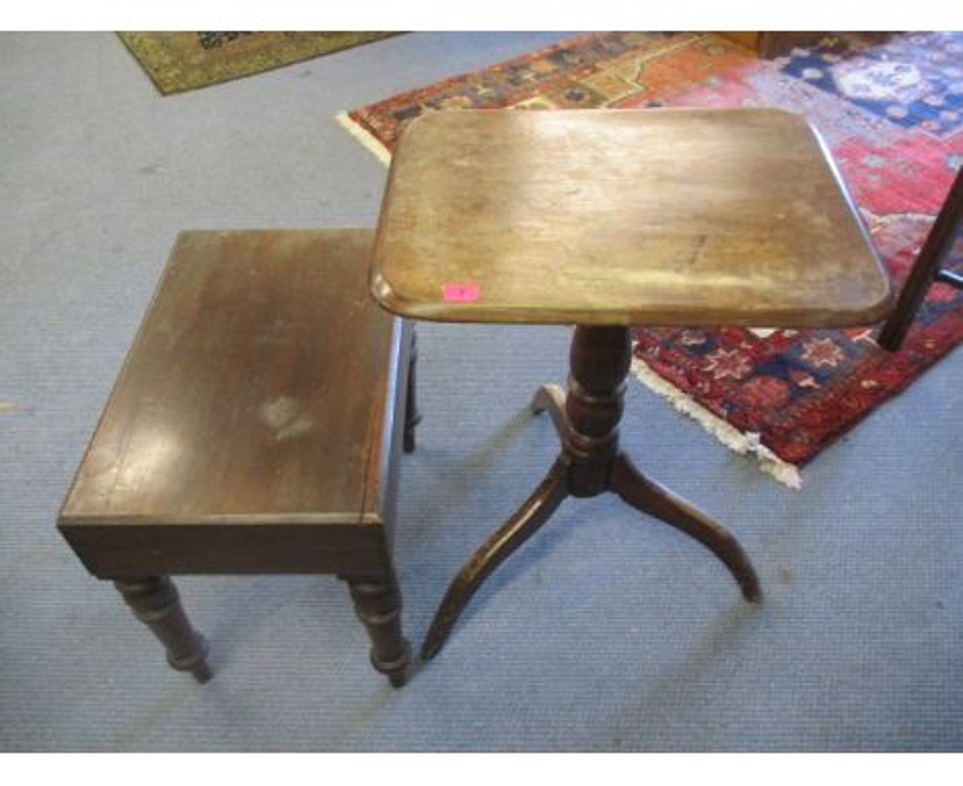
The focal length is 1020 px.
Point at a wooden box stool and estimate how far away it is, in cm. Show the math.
Pixel: (252, 433)
Opposite edges: (194, 675), (309, 231)
Span in pixels = √((309 - 194)² + (675 - 231)²) = 459 px
True span ≈ 55.6 cm
Depth = focal length × true span / span in pixels = 1020 × 55.6 / 459 = 123.6 cm
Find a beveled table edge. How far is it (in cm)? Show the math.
Pixel: (628, 317)
Opposite edges: (373, 260), (879, 260)
Span in pixels = 879 - 373 = 506 px
True span ≈ 49.2 cm
Depth = focal length × true span / span in pixels = 1020 × 49.2 / 506 = 99.2 cm
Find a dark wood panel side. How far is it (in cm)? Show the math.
Pixel: (229, 550)
Opposite edges: (68, 542), (385, 550)
Span in pixels = √((385 - 68)² + (550 - 542)²) = 317 px
True span ≈ 36.6 cm
Depth = focal length × true span / span in pixels = 1020 × 36.6 / 317 = 117.8 cm
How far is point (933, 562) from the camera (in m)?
1.591
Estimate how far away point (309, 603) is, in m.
1.565
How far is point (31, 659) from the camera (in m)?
1.509
